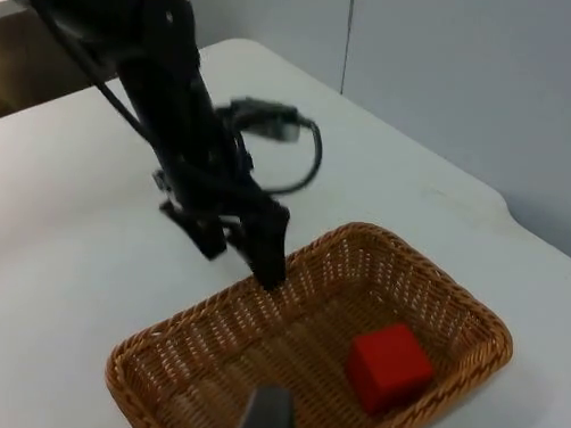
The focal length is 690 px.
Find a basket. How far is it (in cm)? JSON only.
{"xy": [183, 379], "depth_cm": 58.8}
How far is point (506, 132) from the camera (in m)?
0.79
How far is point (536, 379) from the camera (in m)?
0.63
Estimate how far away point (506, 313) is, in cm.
68.5
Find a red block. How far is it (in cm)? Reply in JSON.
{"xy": [390, 369], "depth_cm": 54.5}
